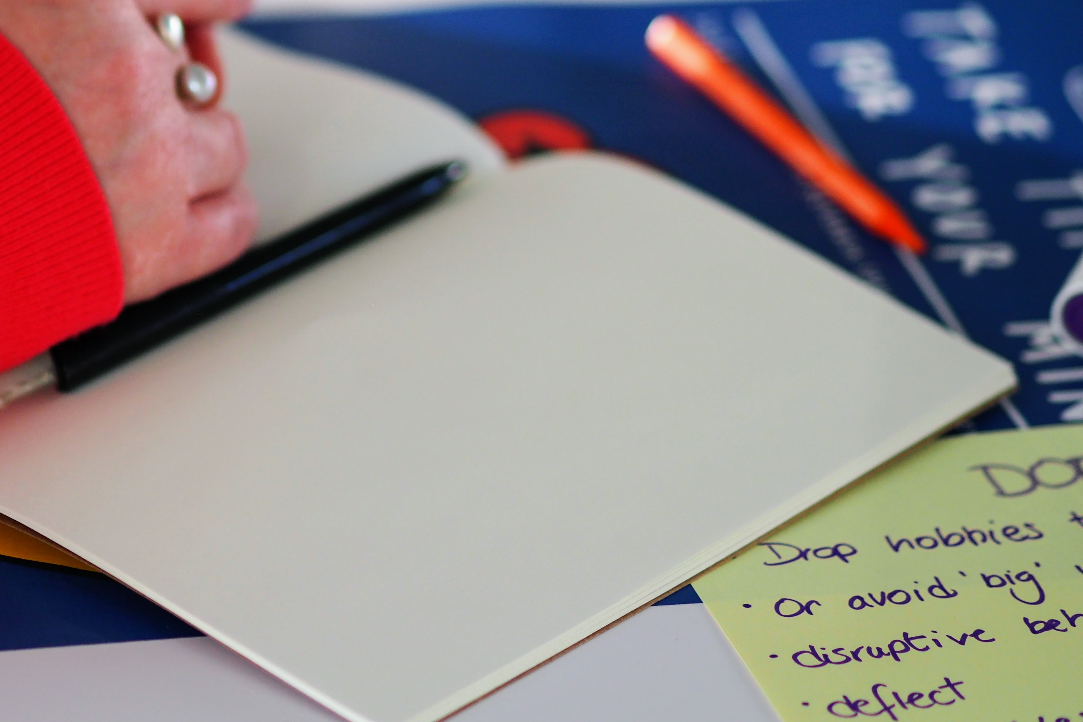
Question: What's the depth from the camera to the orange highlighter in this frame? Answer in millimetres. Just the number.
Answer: 652

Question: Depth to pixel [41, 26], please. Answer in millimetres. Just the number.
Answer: 555

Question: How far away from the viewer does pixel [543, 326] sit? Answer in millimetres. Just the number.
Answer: 554

